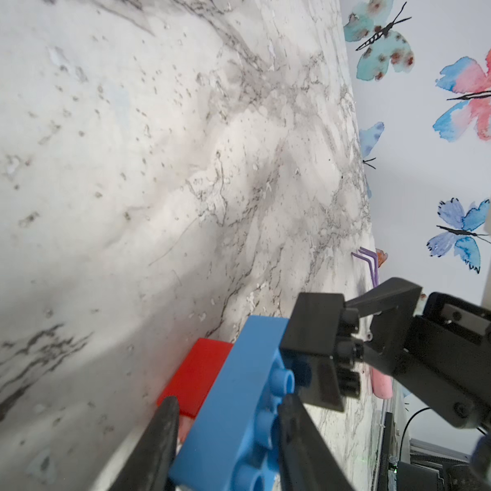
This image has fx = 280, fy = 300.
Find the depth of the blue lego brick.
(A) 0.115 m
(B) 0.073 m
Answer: B
